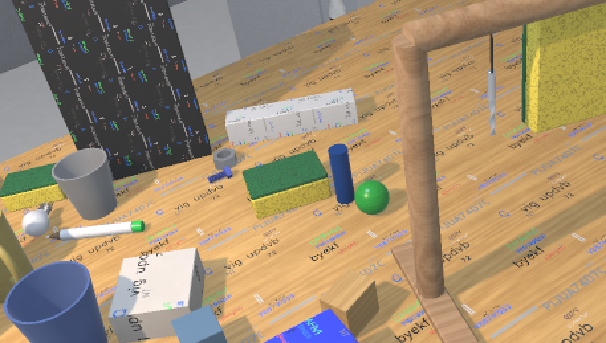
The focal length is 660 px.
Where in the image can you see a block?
[352,301]

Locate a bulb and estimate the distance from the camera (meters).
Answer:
(37,220), 0.891 meters

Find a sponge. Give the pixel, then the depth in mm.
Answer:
(569,66), 584 mm

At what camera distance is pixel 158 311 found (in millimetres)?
691

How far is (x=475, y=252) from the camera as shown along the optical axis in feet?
2.436

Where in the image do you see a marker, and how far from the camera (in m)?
(98, 231), 0.876 m

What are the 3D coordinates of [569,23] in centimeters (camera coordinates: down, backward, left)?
(-12.3, -56.1, -22.0)

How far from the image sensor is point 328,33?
130.9cm

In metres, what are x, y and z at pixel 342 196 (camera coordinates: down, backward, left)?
(0.032, -0.847, -0.050)

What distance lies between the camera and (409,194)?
615 millimetres

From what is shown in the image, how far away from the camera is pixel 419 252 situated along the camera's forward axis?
2.128 ft

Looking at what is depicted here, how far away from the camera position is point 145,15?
0.876 meters

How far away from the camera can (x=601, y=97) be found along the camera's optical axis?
61.0 centimetres

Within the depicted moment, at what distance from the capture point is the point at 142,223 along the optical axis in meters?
0.876
